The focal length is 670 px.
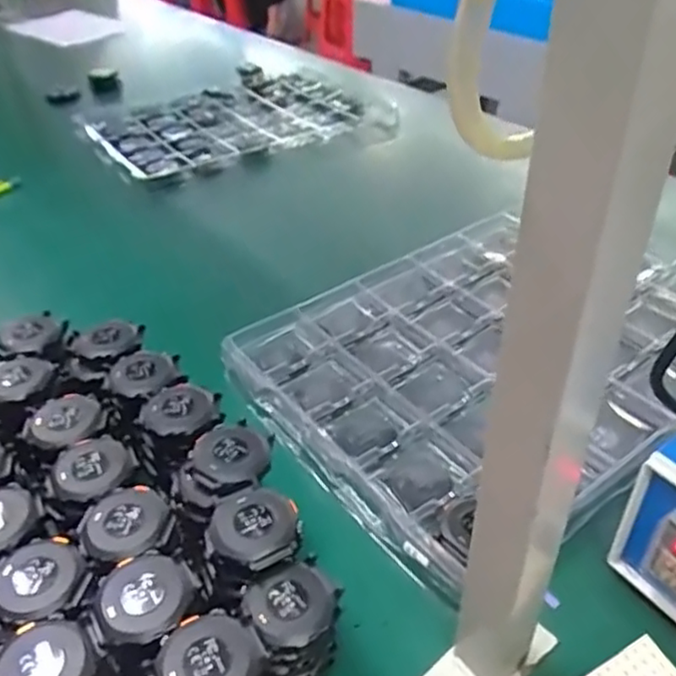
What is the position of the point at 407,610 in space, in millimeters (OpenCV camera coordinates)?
(44, 172, 423)

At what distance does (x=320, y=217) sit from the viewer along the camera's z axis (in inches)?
47.49

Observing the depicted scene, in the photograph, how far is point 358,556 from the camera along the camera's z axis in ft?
1.444

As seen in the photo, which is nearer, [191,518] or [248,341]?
[191,518]

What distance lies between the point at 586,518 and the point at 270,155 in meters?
0.684

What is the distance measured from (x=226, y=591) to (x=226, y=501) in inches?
2.01

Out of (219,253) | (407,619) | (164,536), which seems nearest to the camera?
(164,536)

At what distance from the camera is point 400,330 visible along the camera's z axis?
620 millimetres

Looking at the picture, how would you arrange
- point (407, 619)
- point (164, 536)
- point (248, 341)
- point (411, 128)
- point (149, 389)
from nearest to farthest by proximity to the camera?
point (164, 536) < point (407, 619) < point (149, 389) < point (248, 341) < point (411, 128)

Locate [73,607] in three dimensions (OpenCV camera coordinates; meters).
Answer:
(-0.134, 0.136, 0.338)

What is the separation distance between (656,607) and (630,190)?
31.0cm

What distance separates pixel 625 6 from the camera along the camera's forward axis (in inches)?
6.47

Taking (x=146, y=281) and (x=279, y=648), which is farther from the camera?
(x=146, y=281)

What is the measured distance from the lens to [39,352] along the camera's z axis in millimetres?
504

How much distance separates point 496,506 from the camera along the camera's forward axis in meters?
0.287

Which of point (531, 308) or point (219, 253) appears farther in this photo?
point (219, 253)

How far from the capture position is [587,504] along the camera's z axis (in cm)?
45.1

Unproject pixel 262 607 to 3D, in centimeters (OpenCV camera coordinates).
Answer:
(-3.9, 14.1, 34.8)

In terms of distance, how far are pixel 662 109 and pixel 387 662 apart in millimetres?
336

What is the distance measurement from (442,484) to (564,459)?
21.4 centimetres

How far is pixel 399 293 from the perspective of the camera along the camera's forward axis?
68.4 centimetres

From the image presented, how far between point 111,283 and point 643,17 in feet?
3.839

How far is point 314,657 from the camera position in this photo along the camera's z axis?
35.5 cm
